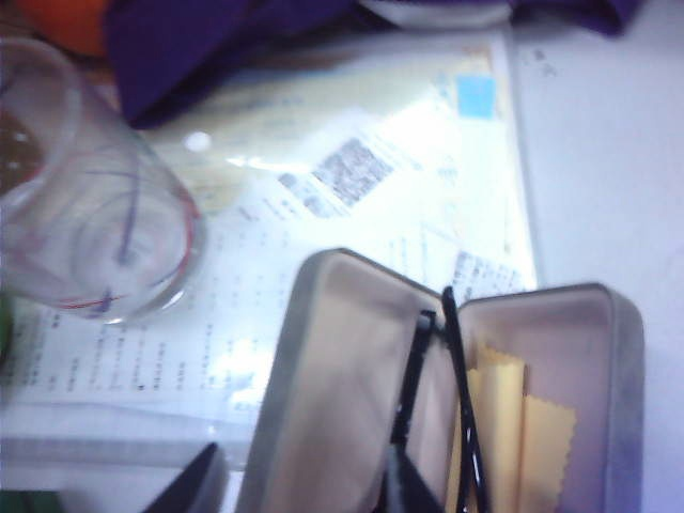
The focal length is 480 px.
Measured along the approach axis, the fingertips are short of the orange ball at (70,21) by 21.0 cm.
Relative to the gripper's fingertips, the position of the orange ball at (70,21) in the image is higher.
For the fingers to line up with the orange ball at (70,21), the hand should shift 13.7 cm to the left.
